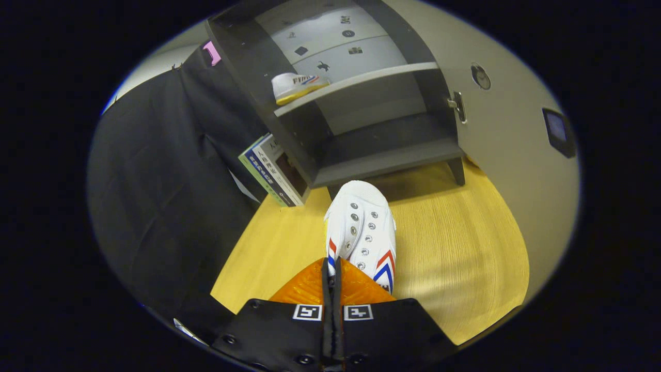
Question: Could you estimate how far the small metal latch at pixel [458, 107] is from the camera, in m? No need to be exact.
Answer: 0.16 metres

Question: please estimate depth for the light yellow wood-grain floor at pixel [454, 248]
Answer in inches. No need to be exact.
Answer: 9 inches

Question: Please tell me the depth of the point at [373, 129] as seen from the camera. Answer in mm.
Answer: 461 millimetres

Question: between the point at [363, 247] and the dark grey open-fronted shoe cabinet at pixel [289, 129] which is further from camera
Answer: the dark grey open-fronted shoe cabinet at pixel [289, 129]

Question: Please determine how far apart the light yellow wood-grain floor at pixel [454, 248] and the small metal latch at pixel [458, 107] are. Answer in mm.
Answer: 255 millimetres

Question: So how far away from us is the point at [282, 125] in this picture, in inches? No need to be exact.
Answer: 12 inches

